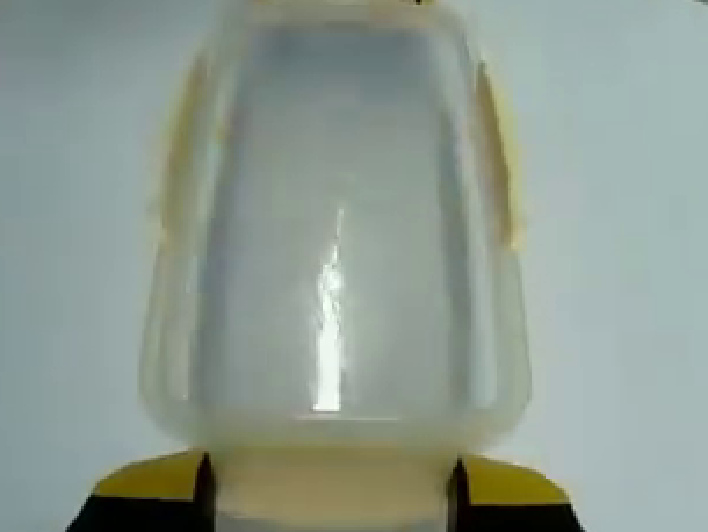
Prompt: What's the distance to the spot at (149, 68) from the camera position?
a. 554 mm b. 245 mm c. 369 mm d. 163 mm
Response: b. 245 mm

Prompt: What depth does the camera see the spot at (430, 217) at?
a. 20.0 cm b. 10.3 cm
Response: a. 20.0 cm

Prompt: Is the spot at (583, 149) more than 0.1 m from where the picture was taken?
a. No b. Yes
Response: b. Yes

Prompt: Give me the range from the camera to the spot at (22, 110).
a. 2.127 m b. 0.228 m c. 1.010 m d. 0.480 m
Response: b. 0.228 m

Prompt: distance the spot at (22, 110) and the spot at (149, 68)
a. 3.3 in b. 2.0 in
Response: a. 3.3 in

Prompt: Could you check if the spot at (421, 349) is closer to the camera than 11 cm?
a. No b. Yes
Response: a. No

